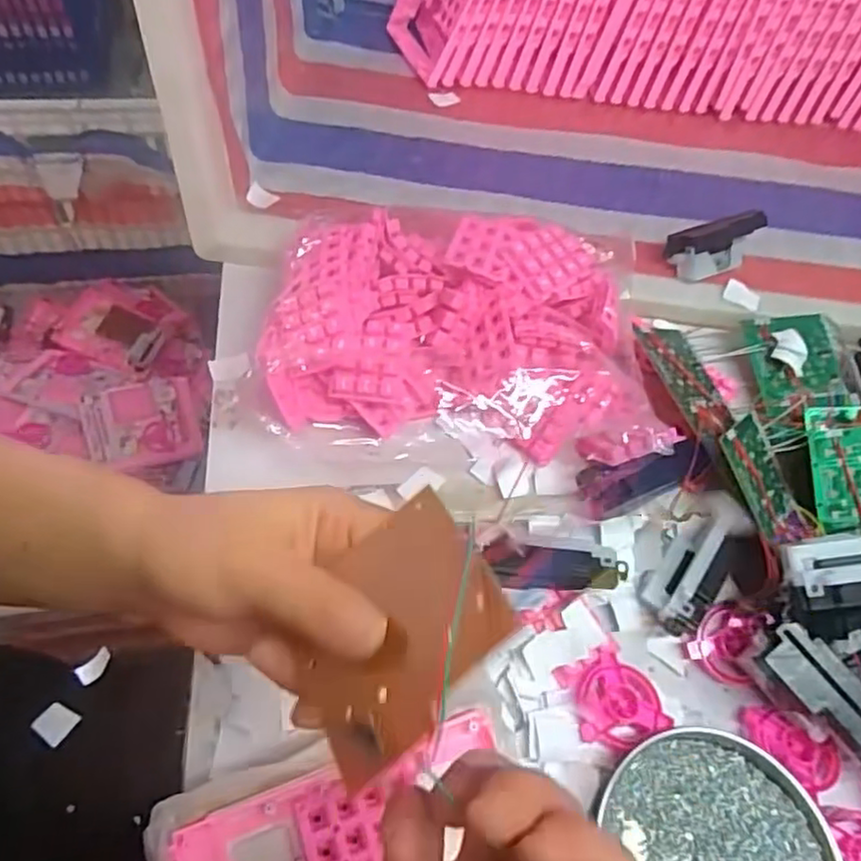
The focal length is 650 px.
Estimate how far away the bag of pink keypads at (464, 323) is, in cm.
46.8
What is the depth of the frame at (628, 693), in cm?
39.1
